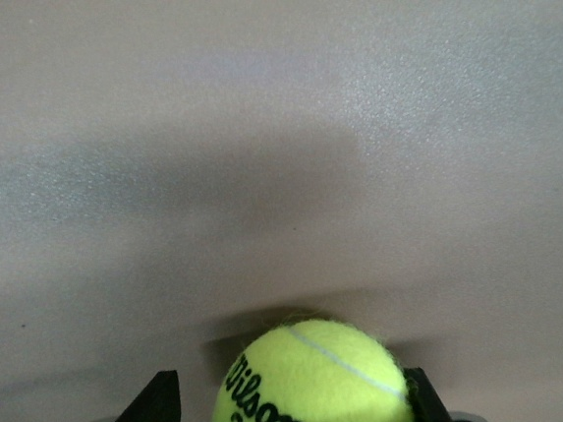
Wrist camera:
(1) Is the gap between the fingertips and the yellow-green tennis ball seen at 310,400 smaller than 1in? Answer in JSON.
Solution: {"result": false}
